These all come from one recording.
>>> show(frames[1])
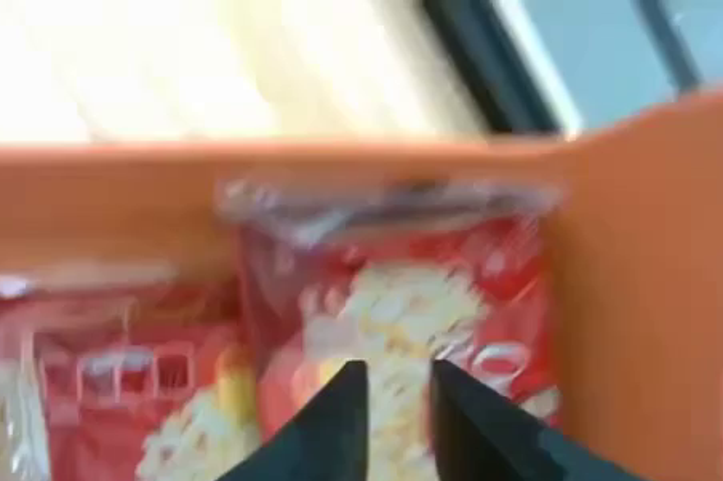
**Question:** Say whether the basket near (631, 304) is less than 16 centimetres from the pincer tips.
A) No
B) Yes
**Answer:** B

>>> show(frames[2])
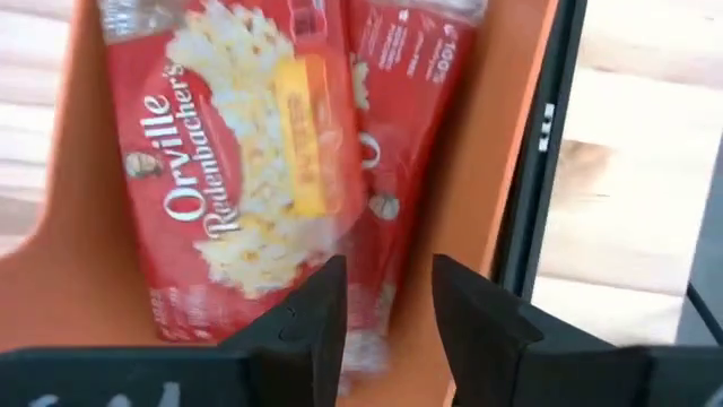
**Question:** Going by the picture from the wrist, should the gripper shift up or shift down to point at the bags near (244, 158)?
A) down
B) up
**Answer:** B

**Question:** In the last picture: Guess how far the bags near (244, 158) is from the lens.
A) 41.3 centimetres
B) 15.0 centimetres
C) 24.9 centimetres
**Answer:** B

